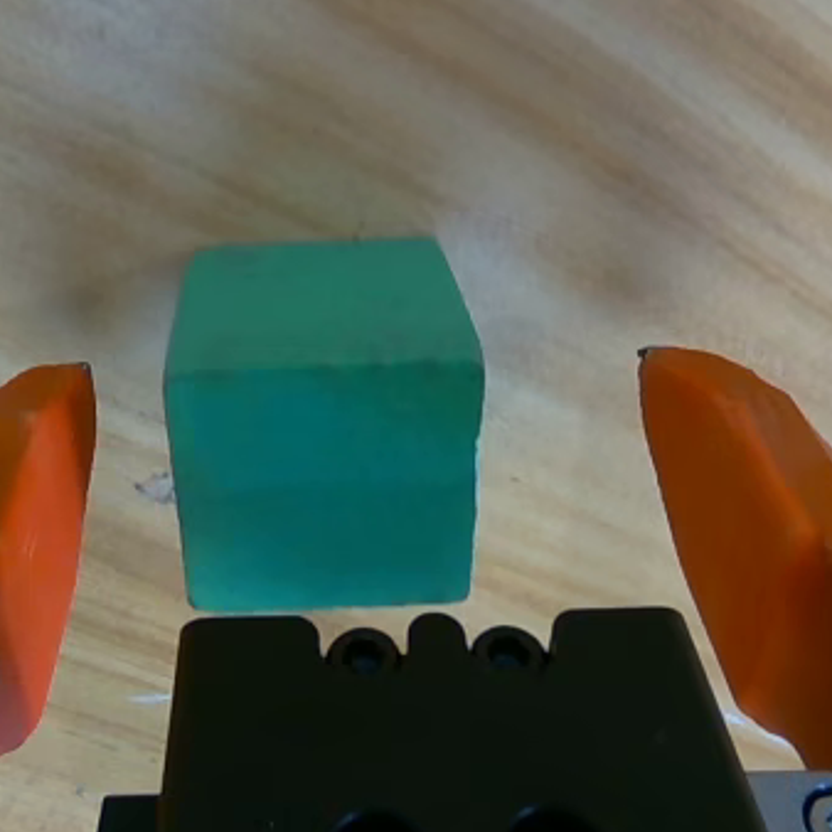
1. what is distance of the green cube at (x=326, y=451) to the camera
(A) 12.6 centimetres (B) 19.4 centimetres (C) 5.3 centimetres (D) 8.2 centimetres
A
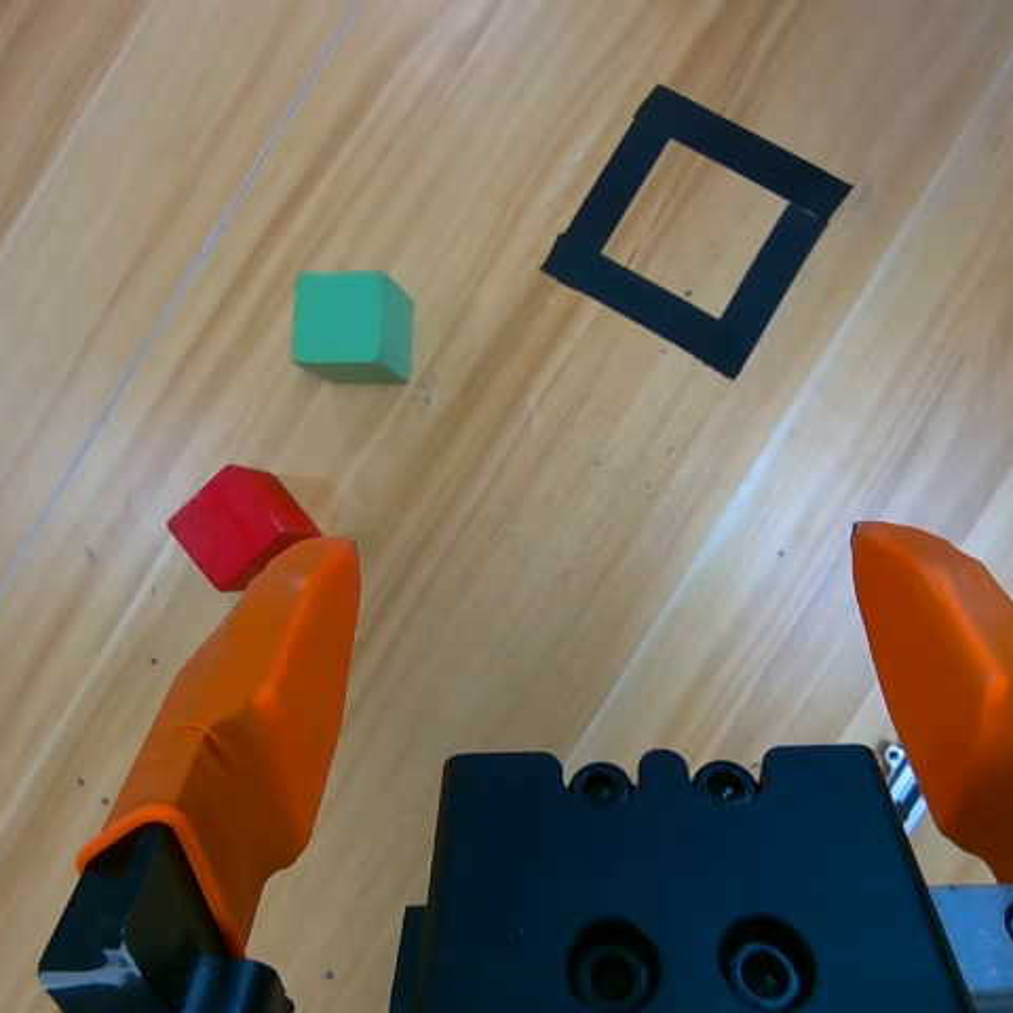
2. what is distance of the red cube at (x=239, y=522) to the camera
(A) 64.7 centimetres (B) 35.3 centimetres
B
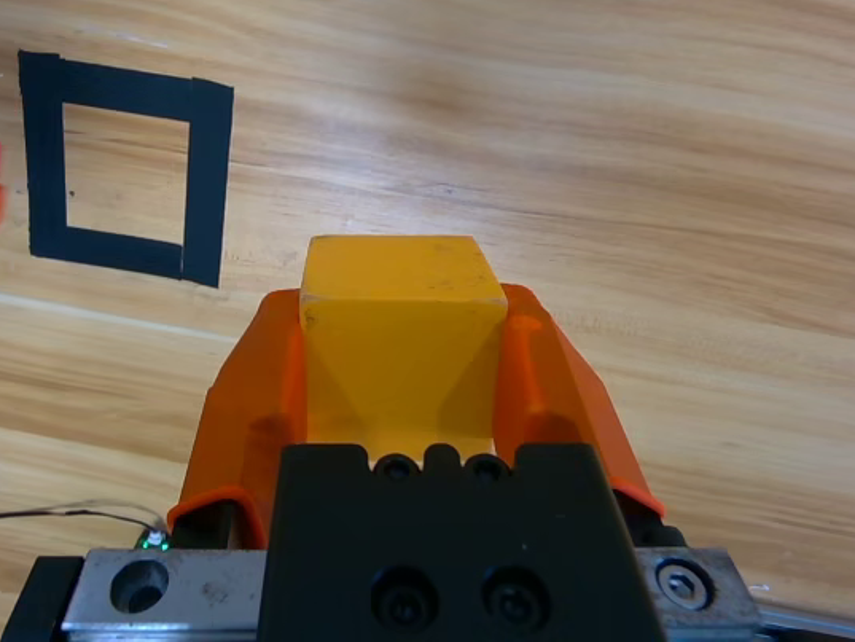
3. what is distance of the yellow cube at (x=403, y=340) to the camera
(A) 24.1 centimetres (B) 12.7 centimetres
B
